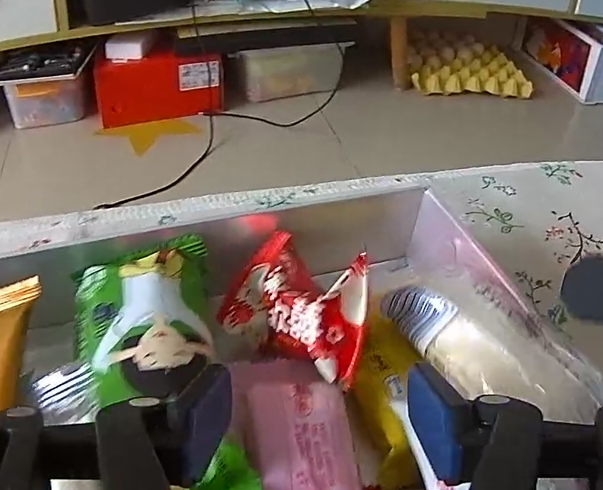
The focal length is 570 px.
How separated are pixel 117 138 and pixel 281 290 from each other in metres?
0.82

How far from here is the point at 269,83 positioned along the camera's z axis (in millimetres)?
1017

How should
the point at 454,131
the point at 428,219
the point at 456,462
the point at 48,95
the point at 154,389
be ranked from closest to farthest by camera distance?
1. the point at 456,462
2. the point at 154,389
3. the point at 428,219
4. the point at 48,95
5. the point at 454,131

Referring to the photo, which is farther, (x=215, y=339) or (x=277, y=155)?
(x=277, y=155)

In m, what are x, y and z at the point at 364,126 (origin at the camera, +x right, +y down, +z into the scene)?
(0.113, -0.214, 1.005)

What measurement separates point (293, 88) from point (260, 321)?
88.5cm

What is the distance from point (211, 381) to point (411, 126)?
0.96m

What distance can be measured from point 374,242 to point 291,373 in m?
0.09

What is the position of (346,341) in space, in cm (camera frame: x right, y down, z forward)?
(1.5, 3.3, 19.2)

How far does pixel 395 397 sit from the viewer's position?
0.20 metres

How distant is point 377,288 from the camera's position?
26.7cm

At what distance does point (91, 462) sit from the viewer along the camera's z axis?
0.09 meters

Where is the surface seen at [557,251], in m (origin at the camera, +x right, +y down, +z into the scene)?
(0.144, 0.003, 0.298)

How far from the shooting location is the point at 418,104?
3.543ft

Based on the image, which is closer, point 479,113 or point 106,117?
point 106,117

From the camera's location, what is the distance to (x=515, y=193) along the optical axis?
0.34 metres

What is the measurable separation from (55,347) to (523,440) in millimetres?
198

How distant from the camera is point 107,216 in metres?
0.29

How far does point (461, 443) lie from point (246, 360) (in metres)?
0.13

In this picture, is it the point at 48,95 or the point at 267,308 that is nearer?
the point at 267,308

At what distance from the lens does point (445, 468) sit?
0.321 ft

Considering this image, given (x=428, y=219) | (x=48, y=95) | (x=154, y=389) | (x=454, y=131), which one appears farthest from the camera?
(x=454, y=131)

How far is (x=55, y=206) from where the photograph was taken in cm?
80.2
